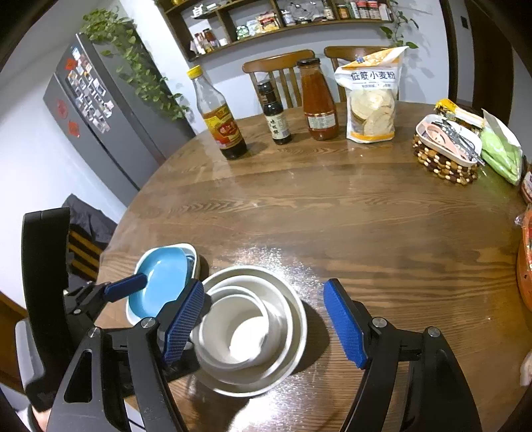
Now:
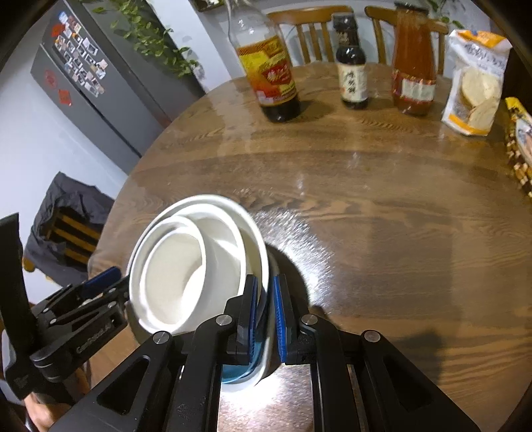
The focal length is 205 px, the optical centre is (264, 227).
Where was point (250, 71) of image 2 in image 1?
[210, 128]
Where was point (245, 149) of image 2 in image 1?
[212, 177]
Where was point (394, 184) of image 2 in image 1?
[291, 186]
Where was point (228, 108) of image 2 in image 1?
[204, 150]
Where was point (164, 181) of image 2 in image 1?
[160, 199]
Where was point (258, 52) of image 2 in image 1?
[213, 116]
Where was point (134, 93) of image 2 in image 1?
[135, 133]
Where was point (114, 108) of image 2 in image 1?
[117, 145]
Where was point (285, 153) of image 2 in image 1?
[231, 178]
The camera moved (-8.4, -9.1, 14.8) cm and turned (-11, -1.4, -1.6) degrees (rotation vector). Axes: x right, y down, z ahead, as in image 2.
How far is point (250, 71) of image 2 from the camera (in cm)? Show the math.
In image 1: (210, 128)
Lens distortion: too large to triangulate
Depth by eye ≈ 21.3 cm
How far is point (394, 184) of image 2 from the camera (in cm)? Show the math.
In image 1: (291, 186)
Lens distortion: too large to triangulate
Depth by eye ≈ 18.9 cm
